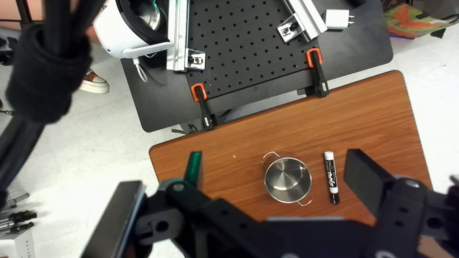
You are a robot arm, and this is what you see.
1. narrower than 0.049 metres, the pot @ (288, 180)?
No.
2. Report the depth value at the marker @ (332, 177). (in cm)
60.6 centimetres.
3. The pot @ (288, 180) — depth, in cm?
61.7 centimetres.
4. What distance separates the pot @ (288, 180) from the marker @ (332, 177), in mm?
100 millimetres.
